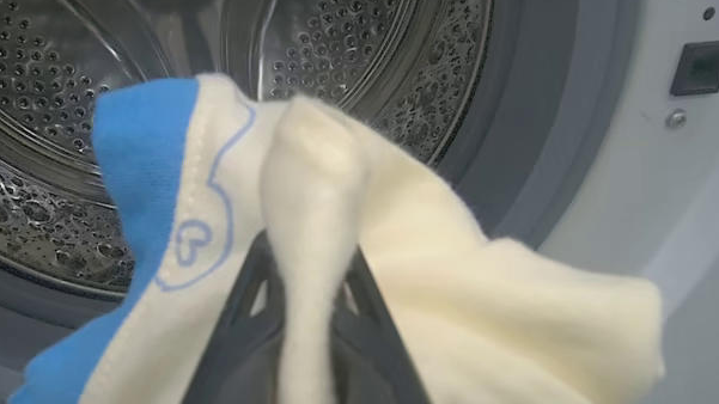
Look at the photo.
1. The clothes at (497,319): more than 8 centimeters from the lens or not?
yes
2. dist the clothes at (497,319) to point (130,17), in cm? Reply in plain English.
Between the clothes at (497,319) and point (130,17), the distance is 50 centimeters.
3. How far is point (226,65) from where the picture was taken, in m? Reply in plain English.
Point (226,65) is at a depth of 0.54 meters.
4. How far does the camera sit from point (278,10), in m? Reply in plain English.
Relative to the camera, point (278,10) sits at a depth of 0.53 meters.
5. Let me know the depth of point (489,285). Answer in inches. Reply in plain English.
Seen from the camera, point (489,285) lies at a depth of 5 inches.
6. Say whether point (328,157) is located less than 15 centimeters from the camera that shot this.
yes
